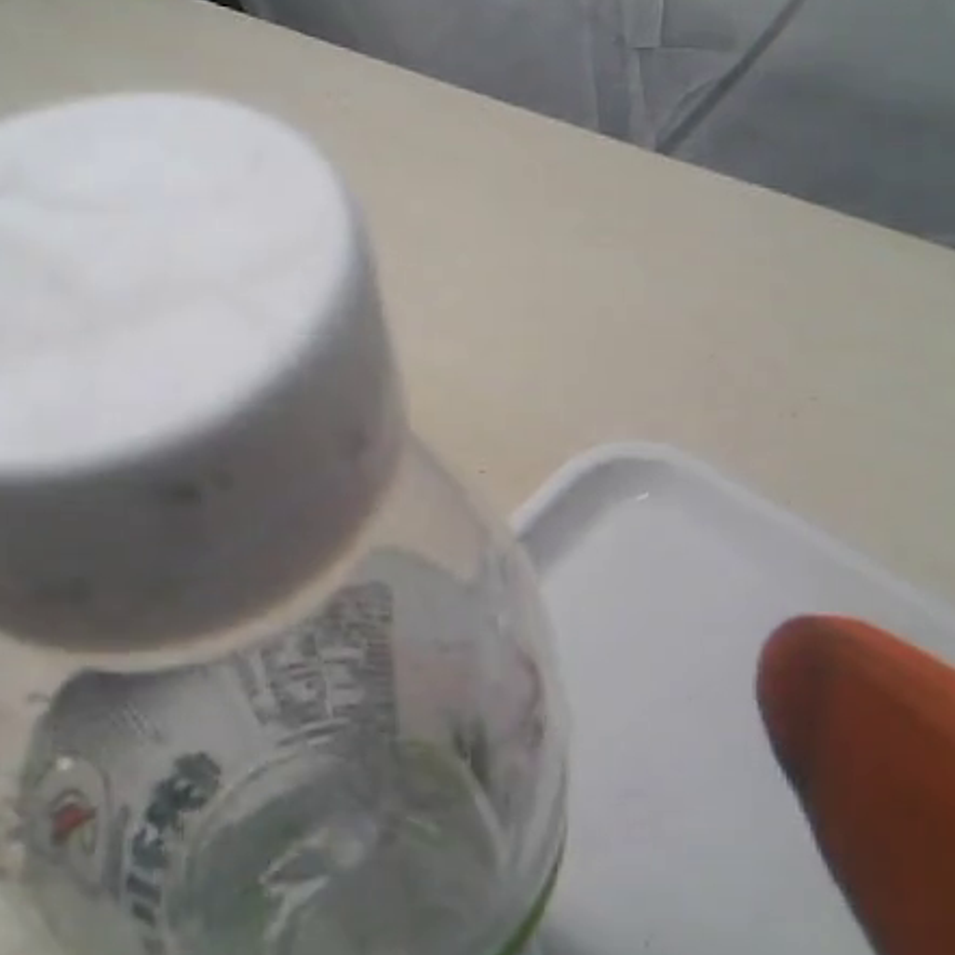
left or right the tray at (696, 884): Right
depth of the tray at (696, 884): 7cm
